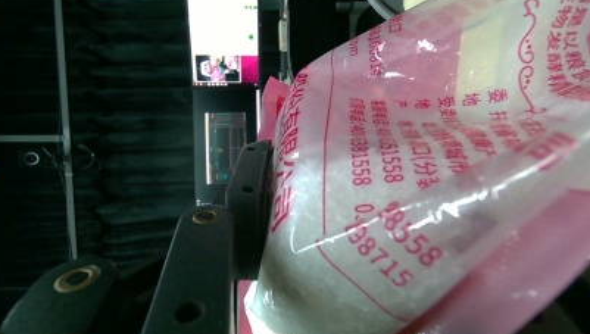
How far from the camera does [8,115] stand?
2.788m

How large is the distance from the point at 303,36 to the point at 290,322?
1316 millimetres

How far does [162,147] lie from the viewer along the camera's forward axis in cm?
291.2

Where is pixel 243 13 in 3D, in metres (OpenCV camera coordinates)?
(-0.341, -1.014, 2.108)

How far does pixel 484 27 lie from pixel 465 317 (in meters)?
0.084

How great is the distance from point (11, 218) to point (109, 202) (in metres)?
0.899

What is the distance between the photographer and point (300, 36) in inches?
49.95

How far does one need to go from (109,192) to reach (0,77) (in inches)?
52.46

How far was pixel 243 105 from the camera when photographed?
219.9cm

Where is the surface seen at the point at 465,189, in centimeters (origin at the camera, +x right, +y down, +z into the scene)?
(3.6, 0.5, 6.7)

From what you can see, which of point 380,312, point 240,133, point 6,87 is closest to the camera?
point 380,312

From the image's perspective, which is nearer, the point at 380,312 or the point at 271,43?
the point at 380,312

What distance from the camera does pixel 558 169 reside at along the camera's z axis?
0.205 feet

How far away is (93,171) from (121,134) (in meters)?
0.431

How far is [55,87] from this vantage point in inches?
110.04

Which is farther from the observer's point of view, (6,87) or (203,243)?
(6,87)

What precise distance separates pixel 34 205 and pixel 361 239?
3.725 metres

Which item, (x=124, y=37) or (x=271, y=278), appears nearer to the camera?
(x=271, y=278)

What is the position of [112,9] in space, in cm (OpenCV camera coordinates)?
(-160.5, -138.6, 278.1)

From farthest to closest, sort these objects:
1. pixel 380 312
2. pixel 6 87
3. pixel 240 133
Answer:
pixel 6 87 > pixel 240 133 > pixel 380 312

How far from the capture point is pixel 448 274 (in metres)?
0.067

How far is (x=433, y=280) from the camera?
0.067 meters

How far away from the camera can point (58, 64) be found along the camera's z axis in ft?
9.102
